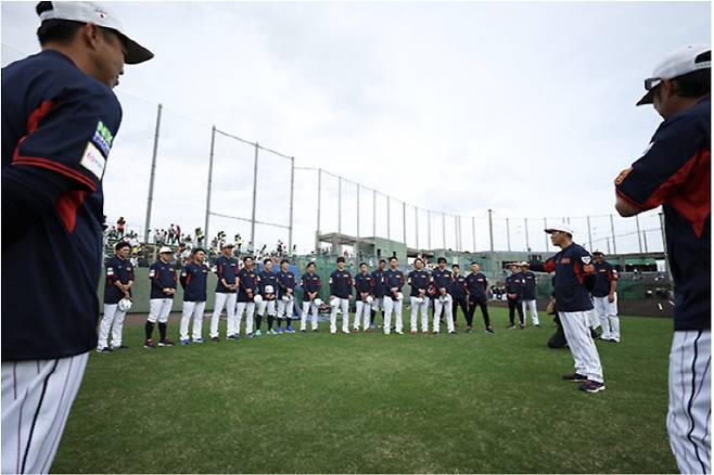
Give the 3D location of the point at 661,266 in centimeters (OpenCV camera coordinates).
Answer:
(2708, 256, 3103)

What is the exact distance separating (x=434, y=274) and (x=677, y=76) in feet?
33.9

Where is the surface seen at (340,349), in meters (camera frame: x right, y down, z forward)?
(-0.36, 2.43, 7.54)

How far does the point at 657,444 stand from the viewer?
295cm

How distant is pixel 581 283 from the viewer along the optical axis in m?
5.19

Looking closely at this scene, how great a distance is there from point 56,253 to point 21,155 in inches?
12.2

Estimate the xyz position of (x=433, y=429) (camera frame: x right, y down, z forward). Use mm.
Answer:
(697, 1755, 3178)

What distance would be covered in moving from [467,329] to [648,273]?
27.1m

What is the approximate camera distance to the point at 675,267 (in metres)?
1.64

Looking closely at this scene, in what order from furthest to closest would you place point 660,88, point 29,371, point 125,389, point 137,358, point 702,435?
point 137,358
point 125,389
point 660,88
point 702,435
point 29,371

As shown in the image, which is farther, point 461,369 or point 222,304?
point 222,304

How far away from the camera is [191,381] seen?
487 centimetres

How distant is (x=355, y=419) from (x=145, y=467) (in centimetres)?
176

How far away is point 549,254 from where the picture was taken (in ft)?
153

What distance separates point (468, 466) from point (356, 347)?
17.9 feet

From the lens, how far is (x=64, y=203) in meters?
1.12

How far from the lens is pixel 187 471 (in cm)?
249

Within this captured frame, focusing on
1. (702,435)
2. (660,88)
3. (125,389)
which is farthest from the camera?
(125,389)

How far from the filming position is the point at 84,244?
122 centimetres

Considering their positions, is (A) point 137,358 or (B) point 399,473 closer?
(B) point 399,473

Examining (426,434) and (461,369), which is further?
(461,369)

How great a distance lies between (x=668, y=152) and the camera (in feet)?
4.98

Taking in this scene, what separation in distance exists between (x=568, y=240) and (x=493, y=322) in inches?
345
